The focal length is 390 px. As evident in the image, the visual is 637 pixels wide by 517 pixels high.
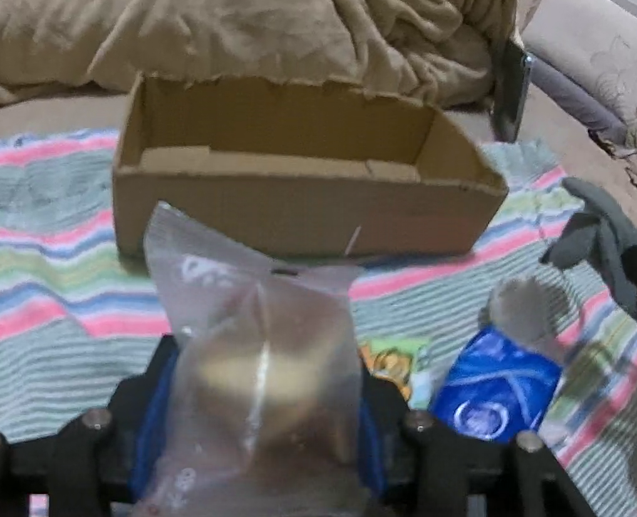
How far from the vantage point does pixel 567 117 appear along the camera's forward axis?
0.933m

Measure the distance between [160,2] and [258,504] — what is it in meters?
0.453

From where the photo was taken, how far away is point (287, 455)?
82 millimetres

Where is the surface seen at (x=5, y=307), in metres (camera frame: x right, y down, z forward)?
(-0.174, 0.029, 0.162)

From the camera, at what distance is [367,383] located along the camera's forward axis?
95 mm

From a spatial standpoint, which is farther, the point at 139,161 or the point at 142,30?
the point at 142,30

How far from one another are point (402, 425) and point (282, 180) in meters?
0.138

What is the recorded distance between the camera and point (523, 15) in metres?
1.217

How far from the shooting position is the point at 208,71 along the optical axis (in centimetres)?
40.4

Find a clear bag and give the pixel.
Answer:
(257,347)

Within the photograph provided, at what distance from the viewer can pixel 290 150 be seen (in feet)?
0.996

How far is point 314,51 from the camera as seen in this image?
0.427 m

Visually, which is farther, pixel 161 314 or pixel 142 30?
pixel 142 30

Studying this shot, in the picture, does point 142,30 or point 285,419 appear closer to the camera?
point 285,419

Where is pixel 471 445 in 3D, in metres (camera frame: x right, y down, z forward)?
(0.037, 0.042, 0.075)

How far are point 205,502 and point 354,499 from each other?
3.6cm

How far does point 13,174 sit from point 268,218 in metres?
0.210

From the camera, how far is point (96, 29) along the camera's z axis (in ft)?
1.022

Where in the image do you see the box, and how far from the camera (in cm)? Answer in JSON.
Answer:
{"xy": [301, 197], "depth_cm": 19.9}
